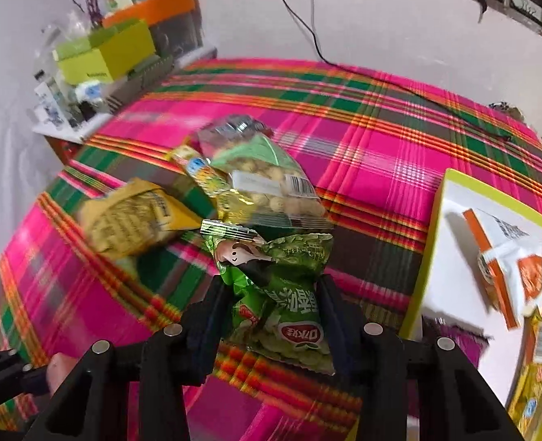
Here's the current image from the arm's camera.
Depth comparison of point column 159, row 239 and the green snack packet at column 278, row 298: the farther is point column 159, row 239.
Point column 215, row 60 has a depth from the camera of 483mm.
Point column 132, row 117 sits 365mm from the camera.
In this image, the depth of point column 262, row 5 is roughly 475mm.
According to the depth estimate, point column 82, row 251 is 206mm from the camera.
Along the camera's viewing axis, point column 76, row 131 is 414mm out.
